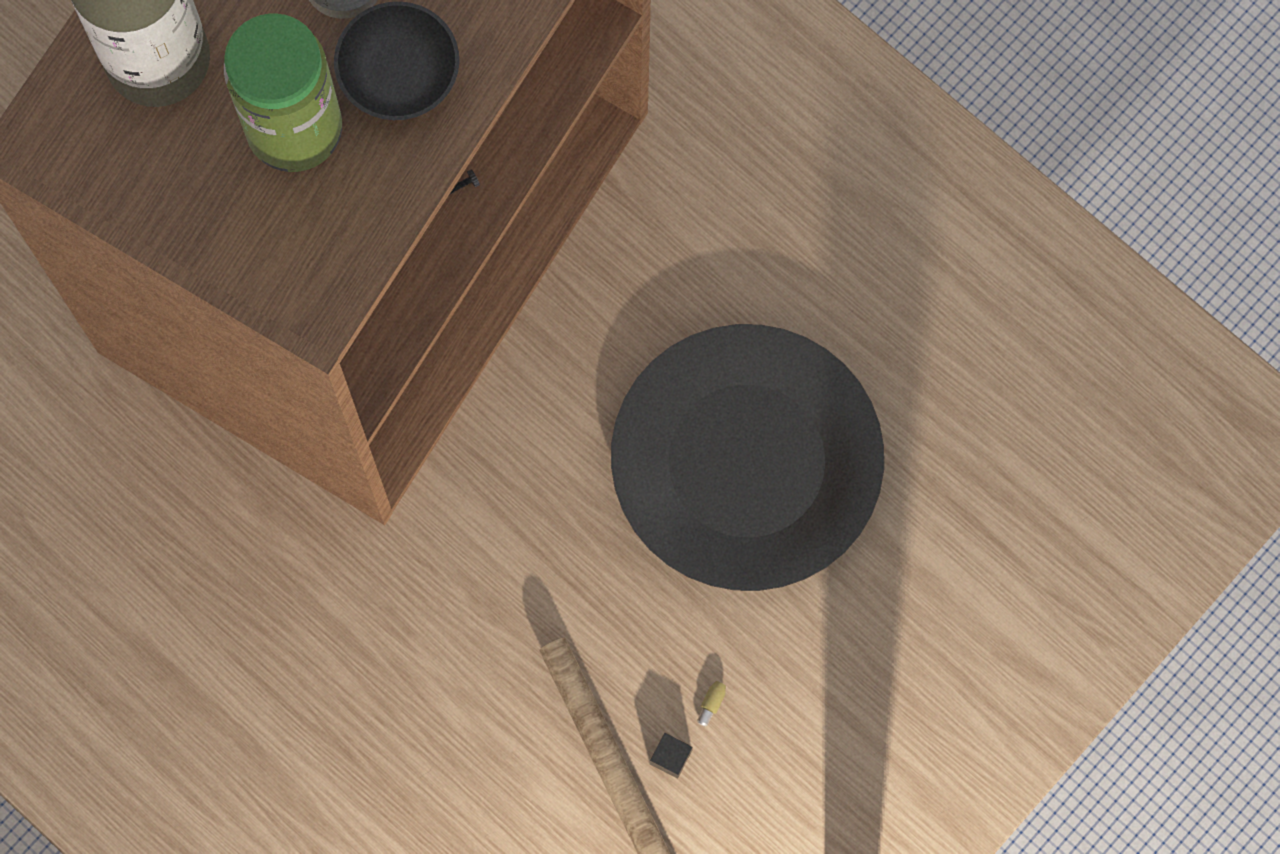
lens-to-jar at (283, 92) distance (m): 2.05
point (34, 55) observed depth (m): 2.77
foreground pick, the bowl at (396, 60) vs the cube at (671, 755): bowl
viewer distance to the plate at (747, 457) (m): 2.68
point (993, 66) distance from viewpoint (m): 3.45
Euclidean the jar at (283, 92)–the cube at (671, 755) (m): 0.79
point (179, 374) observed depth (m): 2.55
